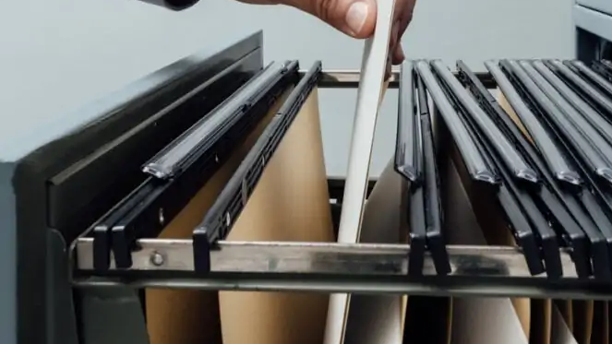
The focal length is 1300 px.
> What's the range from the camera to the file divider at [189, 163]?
That's 70.7 cm.
